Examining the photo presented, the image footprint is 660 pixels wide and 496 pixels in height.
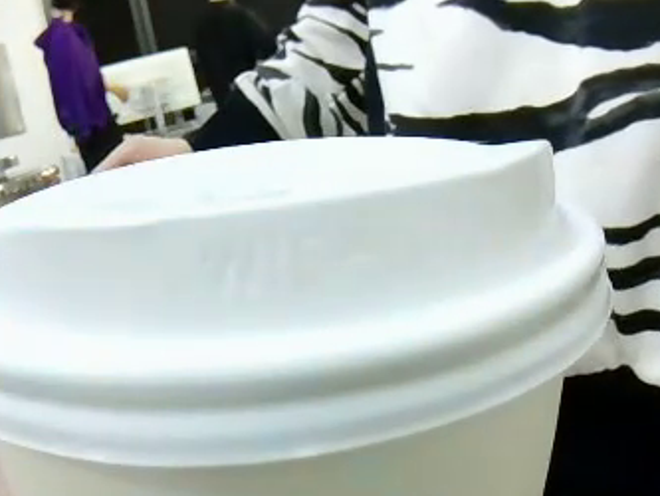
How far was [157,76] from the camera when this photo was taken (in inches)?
188.92

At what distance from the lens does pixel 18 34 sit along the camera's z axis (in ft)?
18.994

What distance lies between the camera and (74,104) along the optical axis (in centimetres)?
398.2

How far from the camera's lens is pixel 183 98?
488.7 centimetres

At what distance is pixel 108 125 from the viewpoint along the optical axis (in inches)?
161.37

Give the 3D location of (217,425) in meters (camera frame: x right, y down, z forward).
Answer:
(-0.009, 0.014, 0.057)

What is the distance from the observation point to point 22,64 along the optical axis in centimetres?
584.1

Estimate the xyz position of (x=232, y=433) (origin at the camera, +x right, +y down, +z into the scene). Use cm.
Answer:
(-0.8, 1.5, 5.7)

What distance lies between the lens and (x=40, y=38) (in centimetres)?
395.6

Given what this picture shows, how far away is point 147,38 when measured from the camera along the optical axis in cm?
633.9

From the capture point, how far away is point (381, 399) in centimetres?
5.9
